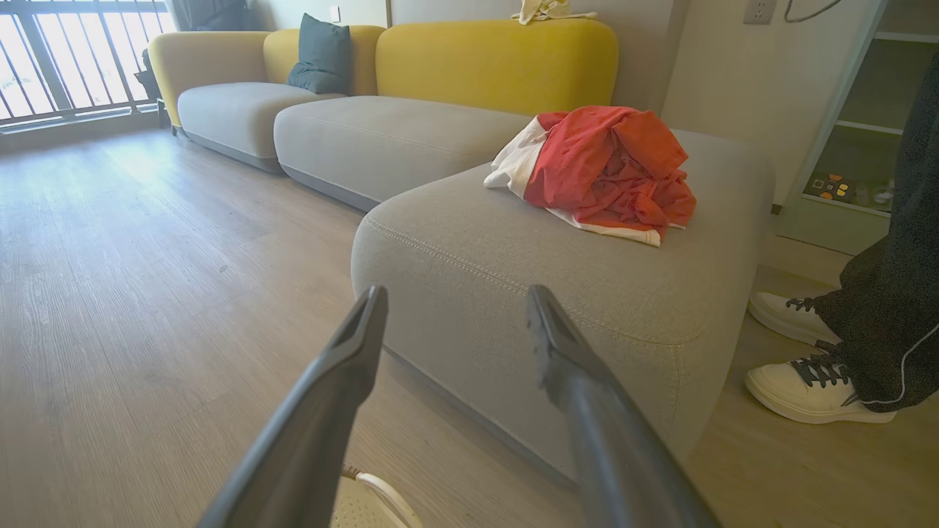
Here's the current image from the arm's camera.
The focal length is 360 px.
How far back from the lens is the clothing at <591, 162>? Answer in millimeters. Close to 469 millimeters.
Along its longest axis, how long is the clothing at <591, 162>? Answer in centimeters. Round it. I'd say 27 centimeters.
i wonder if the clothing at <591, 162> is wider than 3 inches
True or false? True.
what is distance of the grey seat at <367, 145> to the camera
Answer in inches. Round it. Close to 46 inches.
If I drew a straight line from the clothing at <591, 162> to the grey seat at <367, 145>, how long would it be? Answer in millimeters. Around 883 millimeters, point to point.
